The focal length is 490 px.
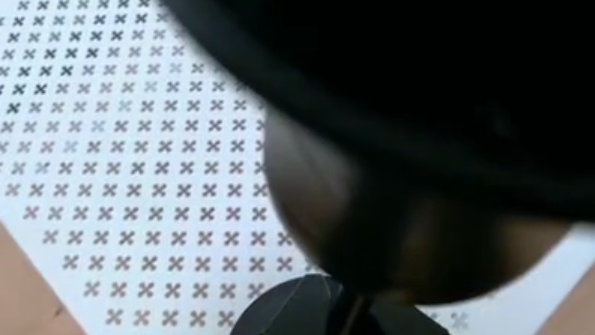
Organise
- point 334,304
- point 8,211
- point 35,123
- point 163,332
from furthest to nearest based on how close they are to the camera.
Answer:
1. point 35,123
2. point 8,211
3. point 163,332
4. point 334,304

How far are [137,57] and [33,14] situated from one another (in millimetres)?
70

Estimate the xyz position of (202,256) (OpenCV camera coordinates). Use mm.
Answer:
(-40, 37, 201)

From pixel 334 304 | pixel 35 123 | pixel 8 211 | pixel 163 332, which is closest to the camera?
pixel 334 304

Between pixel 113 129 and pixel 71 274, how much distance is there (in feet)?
0.234

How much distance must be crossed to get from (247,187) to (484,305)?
0.358ft

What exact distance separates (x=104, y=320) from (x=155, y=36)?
147 mm

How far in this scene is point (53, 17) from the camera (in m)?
0.268

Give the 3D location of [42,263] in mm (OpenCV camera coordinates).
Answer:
(-108, 41, 201)

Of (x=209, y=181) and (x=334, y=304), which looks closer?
(x=334, y=304)

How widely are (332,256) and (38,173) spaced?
199mm

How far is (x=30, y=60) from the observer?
25.4 centimetres

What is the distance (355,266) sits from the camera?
6.8 cm

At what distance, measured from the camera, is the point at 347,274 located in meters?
0.070

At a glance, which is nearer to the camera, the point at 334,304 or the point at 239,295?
the point at 334,304

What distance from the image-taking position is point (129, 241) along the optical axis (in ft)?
0.673

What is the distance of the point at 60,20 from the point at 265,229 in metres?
0.168

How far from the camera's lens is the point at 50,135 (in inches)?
9.11

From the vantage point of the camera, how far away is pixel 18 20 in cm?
26.9

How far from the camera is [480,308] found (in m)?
0.187

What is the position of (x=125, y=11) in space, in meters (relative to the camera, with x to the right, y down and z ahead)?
(-0.093, -0.084, 0.268)

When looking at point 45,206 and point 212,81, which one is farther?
point 212,81

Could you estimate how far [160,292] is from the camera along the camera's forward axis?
19.4cm
